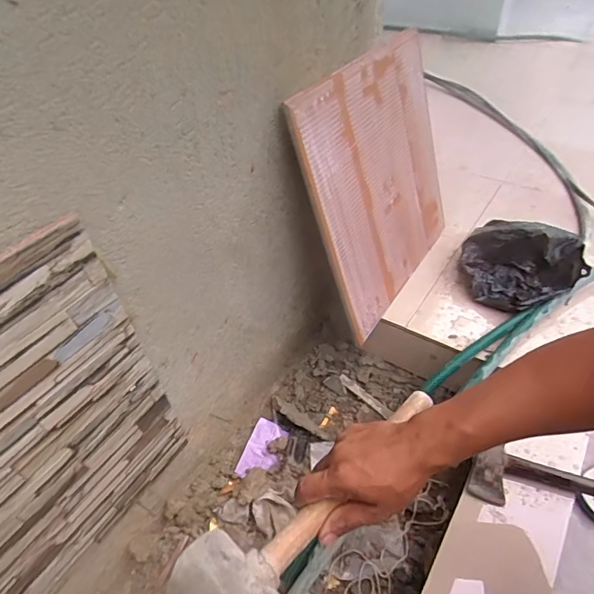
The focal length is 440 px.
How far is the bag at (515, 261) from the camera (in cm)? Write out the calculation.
Edges: (457, 267), (589, 267)
True size ~ 24.4 cm
Size in pixels = 589 - 457 = 132 px
Depth = focal length * true size / size in pixels = 440 * 24.4 / 132 = 81.3 cm
